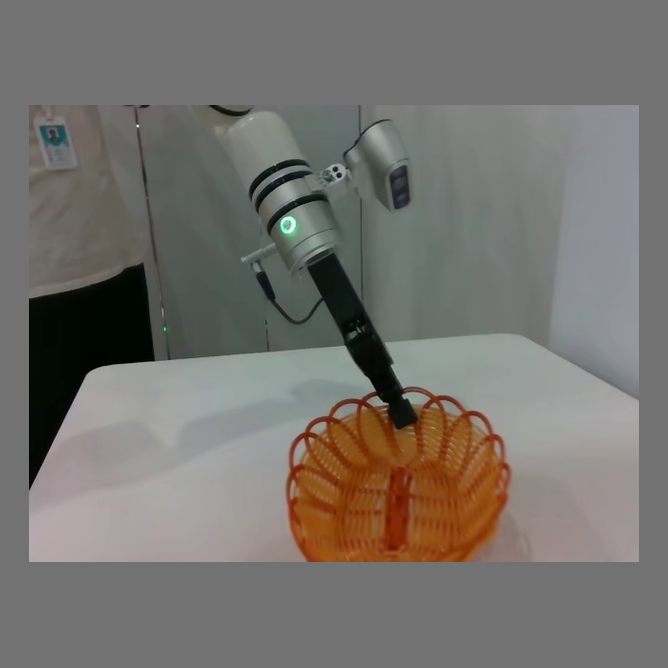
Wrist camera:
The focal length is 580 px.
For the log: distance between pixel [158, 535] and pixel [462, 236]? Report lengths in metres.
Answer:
0.760 m
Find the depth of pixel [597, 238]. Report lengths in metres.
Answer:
0.707 m
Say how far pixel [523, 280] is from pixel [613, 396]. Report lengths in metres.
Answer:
0.274 m
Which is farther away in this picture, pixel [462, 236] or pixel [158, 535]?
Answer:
pixel [462, 236]
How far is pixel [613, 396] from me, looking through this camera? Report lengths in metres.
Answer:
0.629 m
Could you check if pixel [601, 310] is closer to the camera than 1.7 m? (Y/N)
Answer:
Y
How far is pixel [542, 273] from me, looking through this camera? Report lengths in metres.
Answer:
0.814 m
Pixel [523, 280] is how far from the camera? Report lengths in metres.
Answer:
0.858 m
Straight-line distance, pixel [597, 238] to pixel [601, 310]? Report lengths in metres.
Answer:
0.087 m
